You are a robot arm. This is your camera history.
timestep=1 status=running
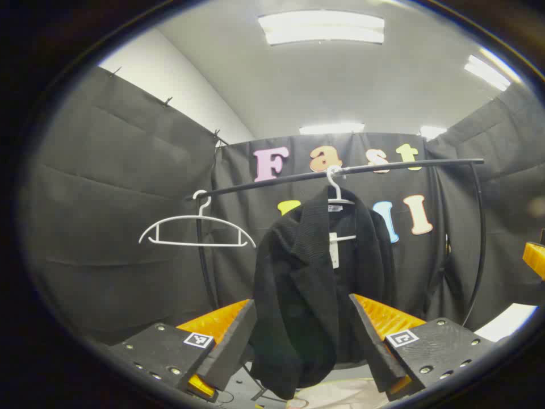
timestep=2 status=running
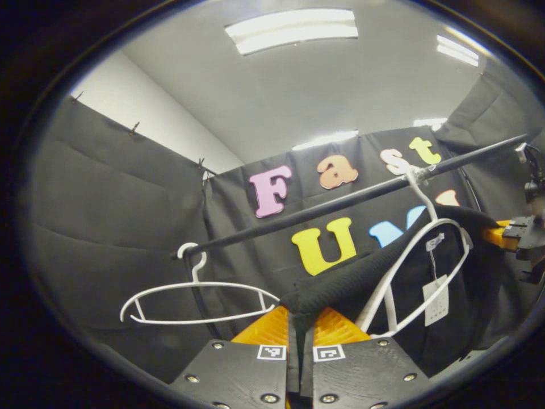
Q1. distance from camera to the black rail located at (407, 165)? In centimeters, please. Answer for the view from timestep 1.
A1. 37.6

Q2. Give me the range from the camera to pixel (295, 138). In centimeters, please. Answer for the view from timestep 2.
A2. 242.5

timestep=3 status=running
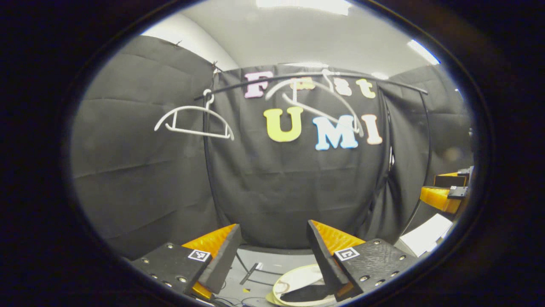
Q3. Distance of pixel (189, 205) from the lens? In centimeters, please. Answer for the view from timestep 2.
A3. 107.1

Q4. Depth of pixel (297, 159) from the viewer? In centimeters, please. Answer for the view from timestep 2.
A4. 117.3

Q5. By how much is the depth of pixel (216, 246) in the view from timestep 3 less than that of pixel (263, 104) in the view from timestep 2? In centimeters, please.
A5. 174.7

